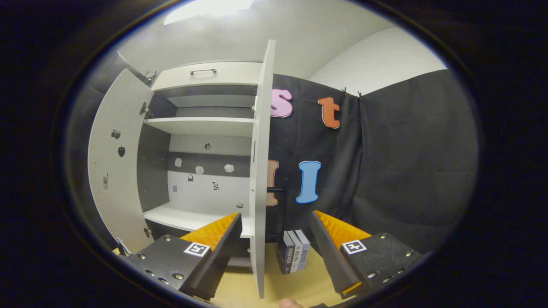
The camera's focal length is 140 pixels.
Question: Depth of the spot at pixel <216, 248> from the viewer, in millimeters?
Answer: Looks like 74 mm.

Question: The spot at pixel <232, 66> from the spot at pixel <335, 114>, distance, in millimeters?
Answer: About 746 mm.

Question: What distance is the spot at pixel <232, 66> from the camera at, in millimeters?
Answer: 411 mm.

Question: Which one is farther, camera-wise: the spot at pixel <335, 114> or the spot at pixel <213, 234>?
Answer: It would be the spot at pixel <335, 114>.

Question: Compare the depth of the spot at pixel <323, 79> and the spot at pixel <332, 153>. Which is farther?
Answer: The spot at pixel <323, 79> lies farther out.

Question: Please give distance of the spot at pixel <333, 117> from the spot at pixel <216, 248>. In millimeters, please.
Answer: Around 967 mm, point to point.

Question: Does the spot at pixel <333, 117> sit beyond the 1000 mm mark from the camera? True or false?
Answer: false

